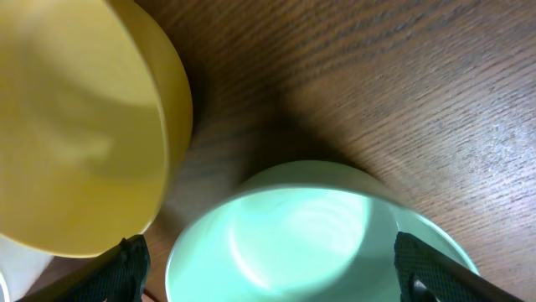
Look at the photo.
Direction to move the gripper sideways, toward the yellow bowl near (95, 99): left.
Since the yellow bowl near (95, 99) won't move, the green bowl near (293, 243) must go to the left in the image to meet it.
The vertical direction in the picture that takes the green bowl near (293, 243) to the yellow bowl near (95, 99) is up.
